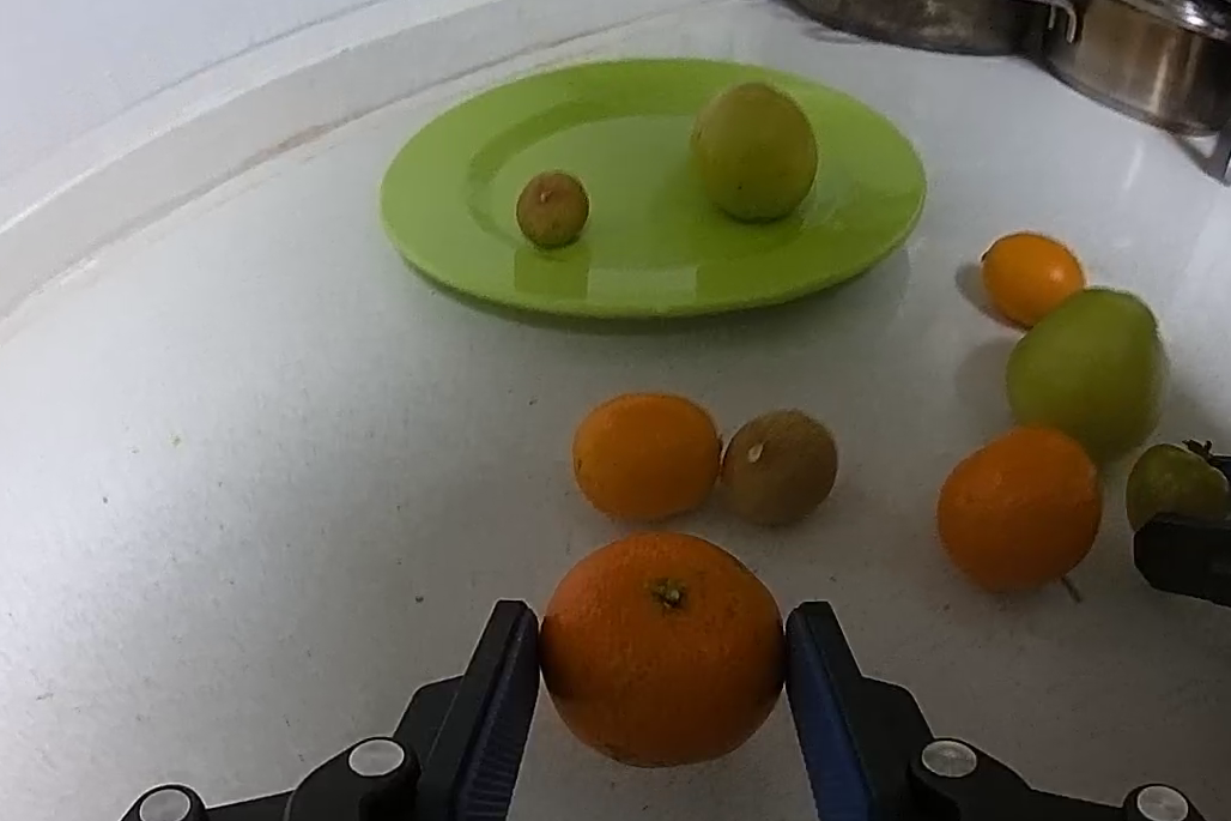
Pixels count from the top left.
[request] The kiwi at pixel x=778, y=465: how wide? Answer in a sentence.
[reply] The breadth of the kiwi at pixel x=778, y=465 is about 0.028 metres.
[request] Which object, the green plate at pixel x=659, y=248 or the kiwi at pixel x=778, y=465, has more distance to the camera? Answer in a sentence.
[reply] Between the kiwi at pixel x=778, y=465 and the green plate at pixel x=659, y=248, the one that lies farther from the camera is the green plate.
